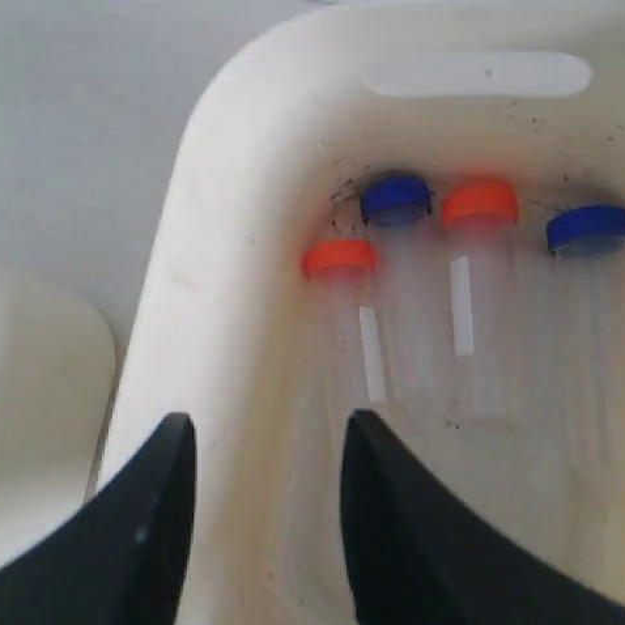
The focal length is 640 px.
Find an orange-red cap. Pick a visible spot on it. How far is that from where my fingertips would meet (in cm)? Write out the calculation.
Where the fingertips would meet: at (270, 462), depth ≈ 12.0 cm
Orange-red cap: at (487, 196), depth ≈ 29.9 cm
Forward = object depth − fingertip depth = 29.9 − 12.0 = 17.9 cm
Right of the fingertips ≈ 9.9 cm
Down from the fingertips ≈ -7.6 cm
Straight-line distance = √(forward² + right² + down²) = √(17.9² + 9.9² + (-7.6)²) = 21.8 cm
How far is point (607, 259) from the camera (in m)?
0.30
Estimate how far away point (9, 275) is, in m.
0.30
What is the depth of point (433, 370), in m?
0.31
